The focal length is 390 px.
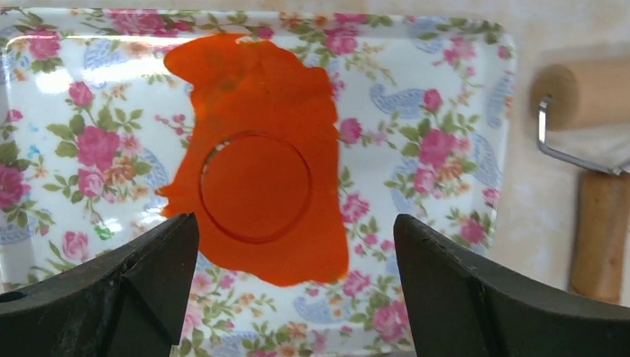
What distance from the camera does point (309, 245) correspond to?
250 millimetres

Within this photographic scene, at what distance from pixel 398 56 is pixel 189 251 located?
6.49 inches

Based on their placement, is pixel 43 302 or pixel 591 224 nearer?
pixel 43 302

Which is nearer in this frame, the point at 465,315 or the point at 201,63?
the point at 465,315

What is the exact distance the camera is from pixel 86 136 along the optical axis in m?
0.215

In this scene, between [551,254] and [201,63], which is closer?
[201,63]

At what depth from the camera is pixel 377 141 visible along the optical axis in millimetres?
242

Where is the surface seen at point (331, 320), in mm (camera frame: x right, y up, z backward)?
(11, -98, -271)

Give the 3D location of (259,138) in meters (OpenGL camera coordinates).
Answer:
(-0.033, 0.024, -0.228)

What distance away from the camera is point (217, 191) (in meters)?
0.232

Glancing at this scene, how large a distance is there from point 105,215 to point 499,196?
0.254 metres

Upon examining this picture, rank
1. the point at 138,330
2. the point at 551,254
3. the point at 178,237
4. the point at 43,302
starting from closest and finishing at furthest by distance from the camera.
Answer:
the point at 43,302
the point at 138,330
the point at 178,237
the point at 551,254

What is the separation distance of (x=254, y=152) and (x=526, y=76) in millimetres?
179

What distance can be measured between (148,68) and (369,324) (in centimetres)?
21.9

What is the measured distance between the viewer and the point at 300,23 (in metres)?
0.213

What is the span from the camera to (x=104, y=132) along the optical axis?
0.709 ft

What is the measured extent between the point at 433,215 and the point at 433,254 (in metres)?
0.160

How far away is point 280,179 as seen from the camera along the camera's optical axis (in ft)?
0.773

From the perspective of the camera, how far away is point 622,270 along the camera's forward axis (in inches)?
10.55

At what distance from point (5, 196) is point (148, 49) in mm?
114

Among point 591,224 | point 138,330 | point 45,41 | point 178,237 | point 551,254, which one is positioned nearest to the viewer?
point 138,330

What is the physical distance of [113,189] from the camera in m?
0.225

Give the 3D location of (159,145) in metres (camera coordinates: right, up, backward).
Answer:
(-0.090, 0.019, -0.223)
